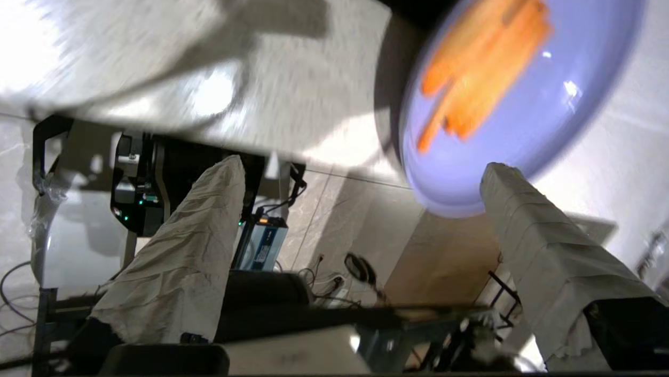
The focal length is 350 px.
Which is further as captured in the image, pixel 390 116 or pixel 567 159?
pixel 567 159

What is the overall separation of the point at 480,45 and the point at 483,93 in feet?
0.13

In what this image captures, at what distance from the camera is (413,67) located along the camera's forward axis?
0.23 m

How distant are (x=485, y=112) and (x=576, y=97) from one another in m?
0.11

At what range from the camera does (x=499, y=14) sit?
235 millimetres

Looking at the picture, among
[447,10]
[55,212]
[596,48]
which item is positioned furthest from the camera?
[55,212]

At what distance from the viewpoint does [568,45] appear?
28.6 cm

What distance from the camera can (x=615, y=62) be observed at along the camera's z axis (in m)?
0.31

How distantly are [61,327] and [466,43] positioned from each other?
131.3cm

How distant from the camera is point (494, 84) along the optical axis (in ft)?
0.89

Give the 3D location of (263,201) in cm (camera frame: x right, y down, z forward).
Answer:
(-19.2, 3.5, 93.1)

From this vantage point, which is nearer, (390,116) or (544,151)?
(390,116)

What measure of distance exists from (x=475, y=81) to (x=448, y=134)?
0.144 feet

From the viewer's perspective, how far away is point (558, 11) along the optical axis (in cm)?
26.1

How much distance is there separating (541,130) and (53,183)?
86.9cm

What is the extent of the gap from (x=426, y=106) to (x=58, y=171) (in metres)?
0.78

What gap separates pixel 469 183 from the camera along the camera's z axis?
31.8cm

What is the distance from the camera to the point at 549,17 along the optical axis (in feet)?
0.85

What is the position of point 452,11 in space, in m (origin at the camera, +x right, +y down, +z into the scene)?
(0.071, -0.107, 0.211)

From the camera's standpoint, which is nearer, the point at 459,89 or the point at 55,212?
the point at 459,89

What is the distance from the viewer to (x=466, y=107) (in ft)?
0.89

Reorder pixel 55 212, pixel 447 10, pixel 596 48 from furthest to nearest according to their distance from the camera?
pixel 55 212 → pixel 596 48 → pixel 447 10

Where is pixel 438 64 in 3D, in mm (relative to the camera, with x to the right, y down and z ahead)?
(69, -83, 236)
